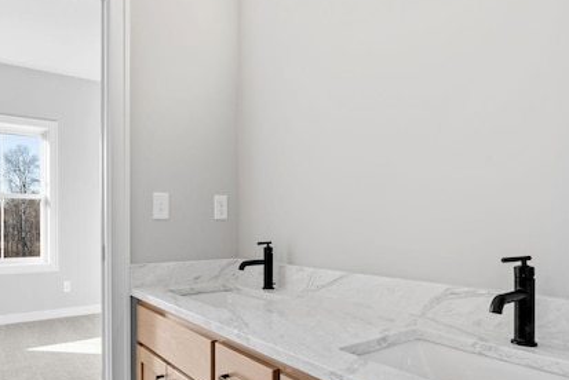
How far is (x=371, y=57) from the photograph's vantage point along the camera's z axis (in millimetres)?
1528

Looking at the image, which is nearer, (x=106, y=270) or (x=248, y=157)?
(x=106, y=270)

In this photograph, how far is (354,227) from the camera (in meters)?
1.54

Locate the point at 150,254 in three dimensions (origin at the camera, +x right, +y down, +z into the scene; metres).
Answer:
(-0.60, 0.29, 1.78)

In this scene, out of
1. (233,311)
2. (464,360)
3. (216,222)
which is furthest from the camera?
(216,222)

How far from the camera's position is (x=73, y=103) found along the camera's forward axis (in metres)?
4.47

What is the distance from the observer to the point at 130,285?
67.0 inches

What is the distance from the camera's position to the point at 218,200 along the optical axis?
2.03m

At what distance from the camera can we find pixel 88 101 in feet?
15.0

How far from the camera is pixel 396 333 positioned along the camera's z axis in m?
1.08

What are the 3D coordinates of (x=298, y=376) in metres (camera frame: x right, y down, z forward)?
(0.03, 0.41, 0.89)

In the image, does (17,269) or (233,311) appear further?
(17,269)

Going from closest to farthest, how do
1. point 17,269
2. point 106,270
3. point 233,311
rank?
1. point 233,311
2. point 106,270
3. point 17,269

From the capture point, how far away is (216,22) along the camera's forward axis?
6.91 ft

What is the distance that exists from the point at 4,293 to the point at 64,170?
142cm

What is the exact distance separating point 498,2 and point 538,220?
1.92ft

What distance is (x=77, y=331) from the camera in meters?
3.73

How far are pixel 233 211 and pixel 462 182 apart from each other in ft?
3.73

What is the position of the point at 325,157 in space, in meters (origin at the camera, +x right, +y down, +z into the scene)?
(0.15, -0.12, 1.67)

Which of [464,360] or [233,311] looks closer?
[464,360]

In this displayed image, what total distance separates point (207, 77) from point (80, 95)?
3139 mm

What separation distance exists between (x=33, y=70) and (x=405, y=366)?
15.2 ft

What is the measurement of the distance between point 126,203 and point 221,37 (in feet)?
3.16
